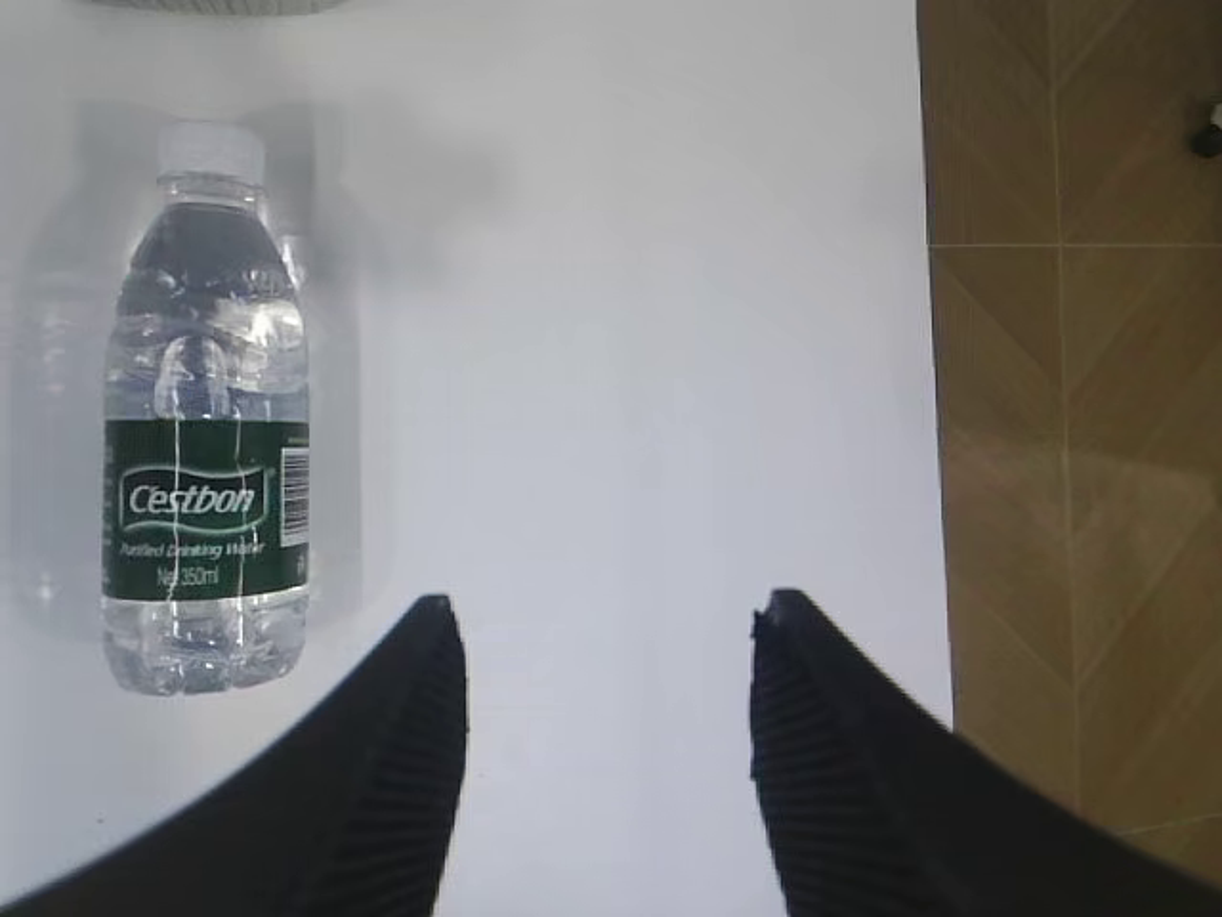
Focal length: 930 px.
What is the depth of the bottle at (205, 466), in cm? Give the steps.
True span ≈ 17.6 cm
Endpoints: (205, 127), (205, 692)
Span in the image = 692 - 127 = 565 px
Depth = focal length × true span / span in the image = 930 × 17.6 / 565 = 29.0 cm
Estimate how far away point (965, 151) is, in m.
1.225
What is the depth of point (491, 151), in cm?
36.2
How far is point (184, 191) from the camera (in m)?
0.298
